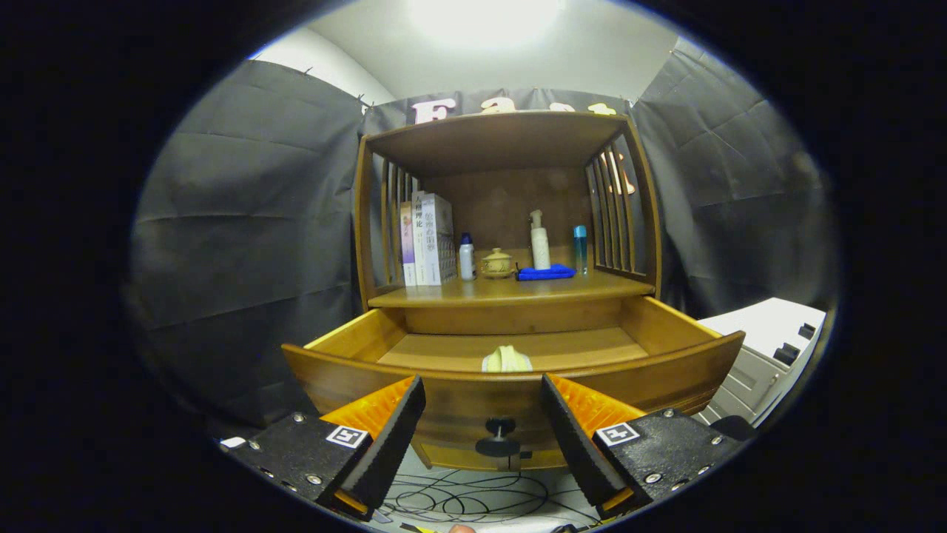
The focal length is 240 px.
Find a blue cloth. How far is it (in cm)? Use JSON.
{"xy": [546, 273], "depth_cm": 54.8}
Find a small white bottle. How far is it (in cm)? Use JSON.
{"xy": [466, 259], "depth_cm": 60.9}
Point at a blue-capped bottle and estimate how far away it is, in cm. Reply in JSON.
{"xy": [581, 249], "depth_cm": 59.5}
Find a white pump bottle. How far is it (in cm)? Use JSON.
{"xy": [540, 243], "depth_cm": 61.8}
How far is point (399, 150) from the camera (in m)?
0.463
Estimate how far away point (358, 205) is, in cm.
39.4
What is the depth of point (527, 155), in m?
0.548
